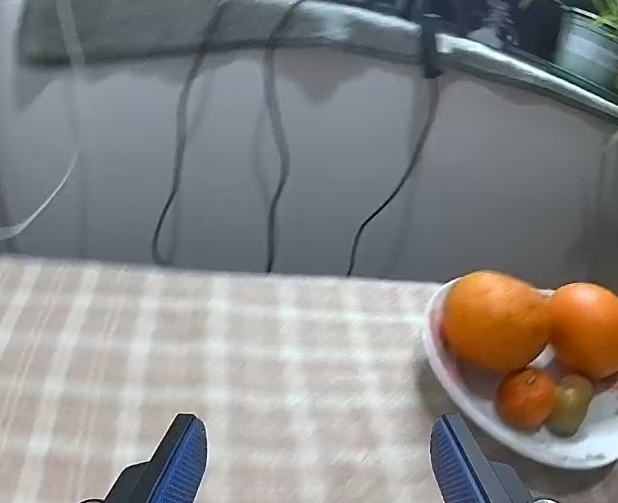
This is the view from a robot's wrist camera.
**Question:** So how far away from us is the spot at (477, 289) in this picture, in m? Format: JSON
**Answer:** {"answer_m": 0.261}

**Question:** So how far away from us is the spot at (346, 61) in this picture, in m? Format: JSON
**Answer:** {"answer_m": 0.430}

**Question:** So how far away from us is the spot at (528, 165) in this picture, in m? Format: JSON
**Answer:** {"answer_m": 0.530}

**Question:** So how far away from us is the spot at (347, 402) in this picture, in m? Format: JSON
**Answer:** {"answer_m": 0.258}

**Question:** So how far away from us is the spot at (123, 376) in this picture, in m? Format: JSON
**Answer:** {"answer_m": 0.240}

**Question:** So how far away from us is the spot at (18, 32) in this picture, in m? Format: JSON
**Answer:** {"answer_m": 0.336}

**Question:** distance camera the spot at (79, 408)
Measure in m. Format: JSON
**Answer:** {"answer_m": 0.214}

**Question:** How far does the spot at (79, 408) sit from the spot at (477, 289), in m? Format: JSON
**Answer:** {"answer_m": 0.240}

